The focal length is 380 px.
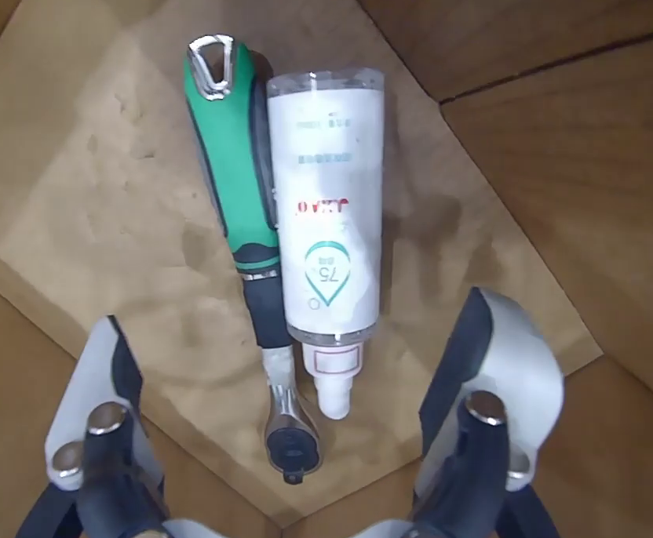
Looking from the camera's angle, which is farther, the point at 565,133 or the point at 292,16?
the point at 292,16

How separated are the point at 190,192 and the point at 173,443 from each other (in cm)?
15.1

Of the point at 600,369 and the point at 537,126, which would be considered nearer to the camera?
the point at 537,126

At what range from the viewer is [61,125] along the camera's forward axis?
15.4cm

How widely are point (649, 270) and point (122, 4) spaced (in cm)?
19.1

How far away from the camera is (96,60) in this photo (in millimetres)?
145

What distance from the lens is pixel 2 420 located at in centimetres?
15.3

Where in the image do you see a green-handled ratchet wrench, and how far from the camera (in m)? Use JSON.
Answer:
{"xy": [231, 184], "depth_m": 0.142}

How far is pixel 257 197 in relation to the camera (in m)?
0.145

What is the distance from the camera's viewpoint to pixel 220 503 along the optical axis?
21.7 centimetres

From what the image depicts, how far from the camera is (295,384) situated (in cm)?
18.4

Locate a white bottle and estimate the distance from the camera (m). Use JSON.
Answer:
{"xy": [329, 216], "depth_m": 0.133}

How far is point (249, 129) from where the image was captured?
136 millimetres

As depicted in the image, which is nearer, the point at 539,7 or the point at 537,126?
the point at 539,7

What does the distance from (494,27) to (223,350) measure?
0.175m

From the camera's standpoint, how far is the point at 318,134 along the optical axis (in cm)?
12.5

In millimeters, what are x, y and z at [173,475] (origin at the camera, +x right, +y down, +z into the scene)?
(-86, 116, 205)

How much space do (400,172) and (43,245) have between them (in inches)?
6.76

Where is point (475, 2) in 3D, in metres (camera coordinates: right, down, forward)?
(0.029, -0.051, 0.072)
